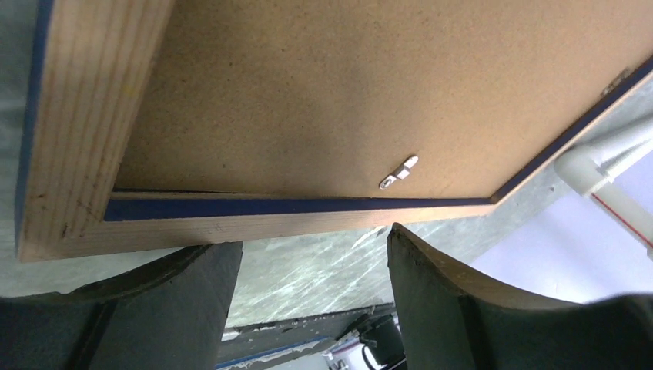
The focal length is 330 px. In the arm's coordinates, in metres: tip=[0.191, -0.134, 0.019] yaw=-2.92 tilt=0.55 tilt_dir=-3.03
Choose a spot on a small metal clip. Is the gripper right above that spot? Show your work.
Small metal clip: at (402, 171)
Going straight down, the gripper lands at: (310, 223)
Error right in the picture ≈ 0.054 m
Error up in the picture ≈ 0.000 m
Picture right, in the arm's axes = (cos(yaw), sin(yaw)) = (cos(-2.92), sin(-2.92)) = (-0.976, -0.220)
Picture up, in the arm's axes = (-sin(yaw), cos(yaw)) = (0.220, -0.976)
Move = error right × picture right + error up × picture up = 0.054 × (-0.976, -0.220) + 0.000 × (0.220, -0.976) = (-0.053, -0.012) m
Goal = tip + move = (0.191, -0.134) + (-0.053, -0.012) = (0.138, -0.146) m
Distance to move = √((-0.053)² + (-0.012)²) = 0.054 m
Lined up (within 0.02 m)? 0.054 ≥ 0.02, so no
